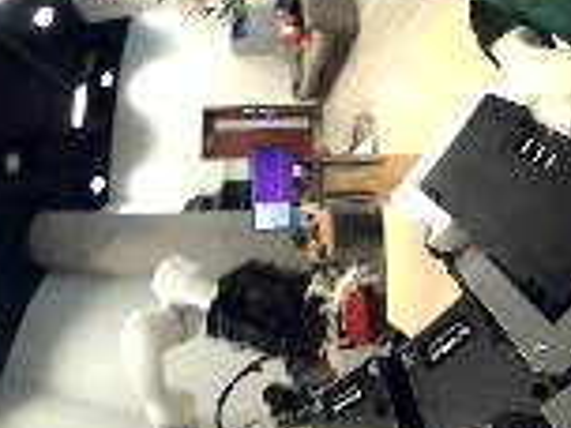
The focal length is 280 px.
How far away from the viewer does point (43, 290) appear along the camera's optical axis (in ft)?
7.71

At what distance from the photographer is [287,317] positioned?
1.211 feet

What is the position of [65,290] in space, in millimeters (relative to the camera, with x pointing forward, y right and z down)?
(2372, -2167, 825)

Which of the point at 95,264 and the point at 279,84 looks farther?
the point at 279,84

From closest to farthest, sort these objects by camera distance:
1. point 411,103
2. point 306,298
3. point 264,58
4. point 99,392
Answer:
point 306,298
point 411,103
point 99,392
point 264,58

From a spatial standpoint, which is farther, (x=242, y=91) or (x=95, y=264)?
(x=242, y=91)

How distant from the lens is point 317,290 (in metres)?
0.38

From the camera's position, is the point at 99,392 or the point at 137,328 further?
the point at 99,392

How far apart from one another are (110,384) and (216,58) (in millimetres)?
4163

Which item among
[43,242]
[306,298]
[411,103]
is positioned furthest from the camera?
[43,242]

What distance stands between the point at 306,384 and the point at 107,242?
110.41 inches

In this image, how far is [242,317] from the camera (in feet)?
1.24

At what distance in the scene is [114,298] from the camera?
2.36 m

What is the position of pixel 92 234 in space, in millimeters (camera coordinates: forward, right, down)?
(2494, -1900, 249)

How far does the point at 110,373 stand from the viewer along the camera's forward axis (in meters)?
1.84

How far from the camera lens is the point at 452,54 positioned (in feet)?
1.62

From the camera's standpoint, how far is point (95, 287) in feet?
8.03

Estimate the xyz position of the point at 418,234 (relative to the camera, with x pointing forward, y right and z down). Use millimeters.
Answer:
(708, 349, 60)

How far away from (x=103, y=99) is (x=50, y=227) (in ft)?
7.05

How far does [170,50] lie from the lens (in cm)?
364.2

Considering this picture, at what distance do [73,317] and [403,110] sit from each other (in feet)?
9.74

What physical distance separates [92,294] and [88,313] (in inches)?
8.40
